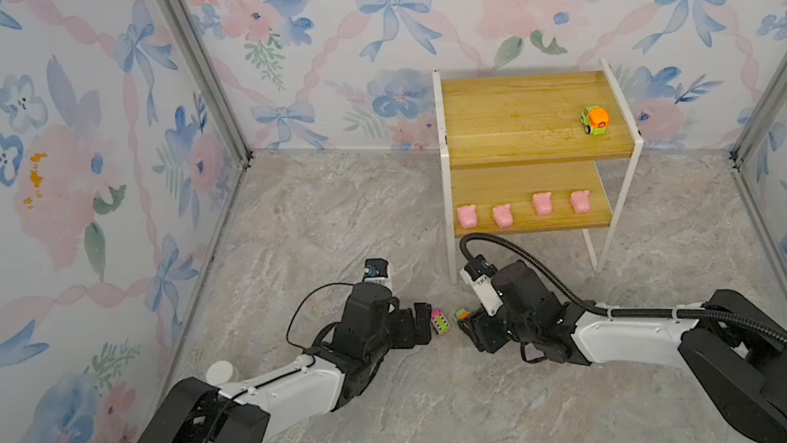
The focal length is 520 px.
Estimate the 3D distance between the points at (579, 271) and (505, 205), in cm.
24.7
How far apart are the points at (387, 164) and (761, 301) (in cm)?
82.1
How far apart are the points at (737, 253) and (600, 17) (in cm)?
54.4
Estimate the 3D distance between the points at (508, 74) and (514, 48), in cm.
5.5
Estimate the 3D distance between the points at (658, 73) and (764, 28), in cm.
20.3
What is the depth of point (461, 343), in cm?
93.4
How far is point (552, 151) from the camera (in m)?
0.773
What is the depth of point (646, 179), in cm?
118.1
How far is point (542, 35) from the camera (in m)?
1.031
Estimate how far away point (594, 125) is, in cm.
76.9
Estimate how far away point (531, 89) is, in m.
0.857
